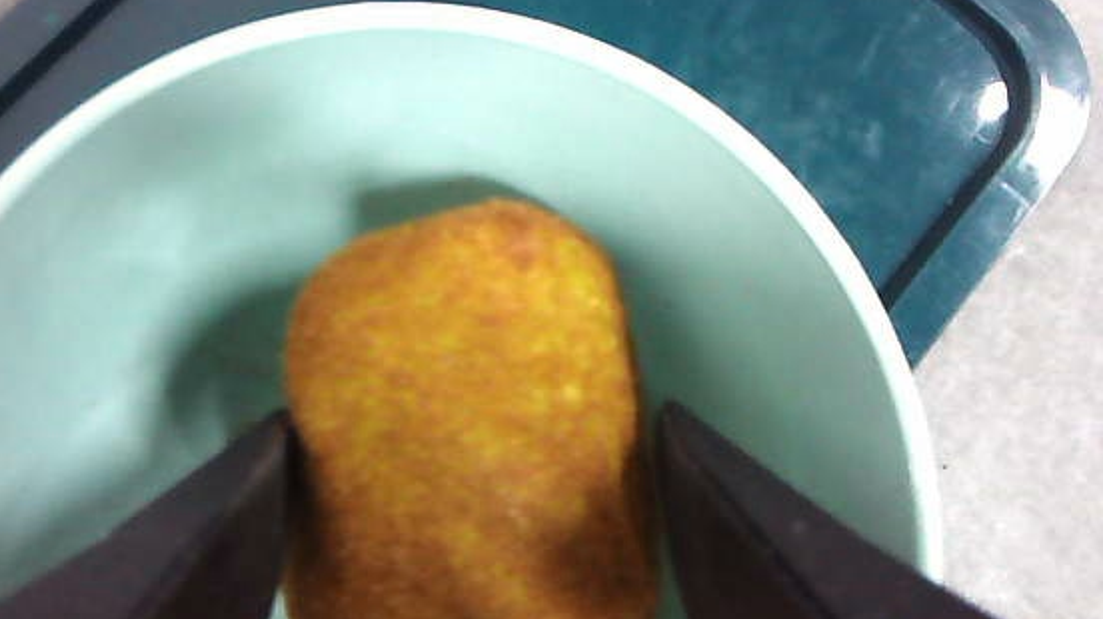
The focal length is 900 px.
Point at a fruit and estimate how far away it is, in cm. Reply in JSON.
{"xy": [464, 434], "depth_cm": 10.8}
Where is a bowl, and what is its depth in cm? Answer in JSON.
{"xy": [86, 336], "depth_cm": 13.3}
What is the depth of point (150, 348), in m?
0.146
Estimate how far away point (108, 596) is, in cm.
7.9
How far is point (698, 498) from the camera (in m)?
0.102
